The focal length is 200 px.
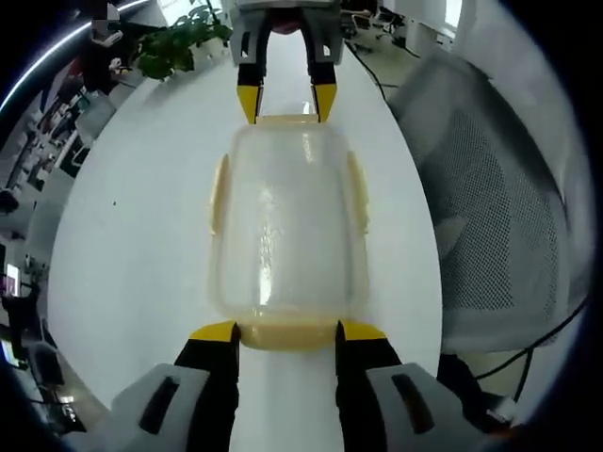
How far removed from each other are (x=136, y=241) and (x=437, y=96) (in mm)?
572

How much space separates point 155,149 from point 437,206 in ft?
1.860

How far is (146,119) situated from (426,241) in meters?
0.791

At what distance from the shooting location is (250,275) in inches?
6.97

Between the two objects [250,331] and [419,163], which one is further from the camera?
[419,163]

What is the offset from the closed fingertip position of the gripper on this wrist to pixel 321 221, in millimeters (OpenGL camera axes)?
(26, 56, -62)

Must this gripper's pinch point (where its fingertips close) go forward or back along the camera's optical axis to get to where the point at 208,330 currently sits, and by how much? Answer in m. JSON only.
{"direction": "back", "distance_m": 0.036}

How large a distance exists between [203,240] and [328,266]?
0.173 meters

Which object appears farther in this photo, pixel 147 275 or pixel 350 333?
pixel 147 275

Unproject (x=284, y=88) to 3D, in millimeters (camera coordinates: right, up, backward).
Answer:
(-28, 310, -363)

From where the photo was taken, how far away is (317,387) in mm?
169

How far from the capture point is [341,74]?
0.368m

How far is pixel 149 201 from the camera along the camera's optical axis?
0.294m

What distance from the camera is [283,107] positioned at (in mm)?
332

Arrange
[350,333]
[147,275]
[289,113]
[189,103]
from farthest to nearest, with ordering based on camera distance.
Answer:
1. [189,103]
2. [289,113]
3. [147,275]
4. [350,333]

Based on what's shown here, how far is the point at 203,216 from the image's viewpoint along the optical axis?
26.3cm

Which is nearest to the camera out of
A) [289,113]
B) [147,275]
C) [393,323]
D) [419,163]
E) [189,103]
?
[393,323]

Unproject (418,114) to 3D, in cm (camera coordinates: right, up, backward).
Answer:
(22.0, 20.5, -26.6)

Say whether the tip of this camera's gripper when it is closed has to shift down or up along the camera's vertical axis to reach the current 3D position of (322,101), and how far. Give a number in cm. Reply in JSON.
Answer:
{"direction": "up", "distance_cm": 17.0}

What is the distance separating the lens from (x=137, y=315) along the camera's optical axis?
0.220 metres

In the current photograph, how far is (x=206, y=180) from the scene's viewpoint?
0.941 ft

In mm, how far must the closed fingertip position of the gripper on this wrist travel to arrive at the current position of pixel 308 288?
48

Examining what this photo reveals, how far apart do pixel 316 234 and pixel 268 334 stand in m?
0.101

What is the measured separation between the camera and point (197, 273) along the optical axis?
9.20 inches

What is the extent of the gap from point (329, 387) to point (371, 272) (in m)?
0.142

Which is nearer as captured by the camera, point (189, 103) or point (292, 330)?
point (292, 330)

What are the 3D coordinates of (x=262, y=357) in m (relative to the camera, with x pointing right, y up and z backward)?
(-0.038, -0.145, -0.189)
